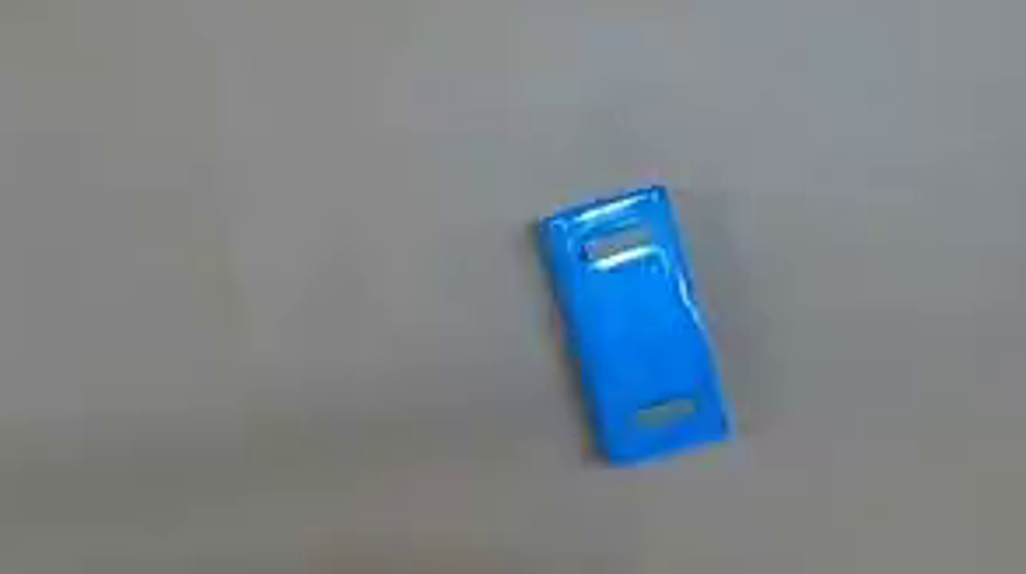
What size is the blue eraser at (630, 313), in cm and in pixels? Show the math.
Real size ≈ 10.6 cm
Edges: (600, 202), (669, 452)
Size in pixels = sqrt((669 - 600)^2 + (452 - 202)^2) = 259 px
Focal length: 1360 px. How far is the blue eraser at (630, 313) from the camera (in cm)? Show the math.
Distance from the camera = focal length * real size / size in pixels = 1360 * 10.6 / 259 = 55.7 cm
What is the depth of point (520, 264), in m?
0.583
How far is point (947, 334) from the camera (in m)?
0.586
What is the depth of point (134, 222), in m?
0.580
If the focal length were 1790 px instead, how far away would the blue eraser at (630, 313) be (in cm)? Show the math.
Distance from the camera = focal length * real size / size in pixels = 1790 * 10.6 / 259 = 73.3 cm
